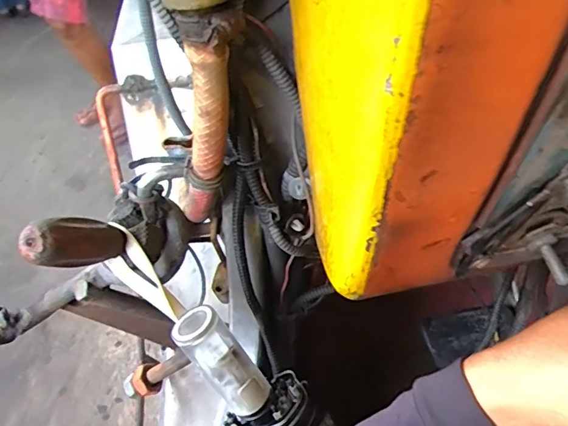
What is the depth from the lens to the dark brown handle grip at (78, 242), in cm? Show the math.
Opposite edges: (18, 239), (125, 244)
True span parallel to the image plane ≈ 6.1 cm
Span in pixels = √((125 − 18)² + (244 − 239)²) = 107 px
Focal length ≈ 470 px
Distance from the camera = focal length × true span ÷ span in pixels = 470 × 6.1 ÷ 107 = 26.8 cm
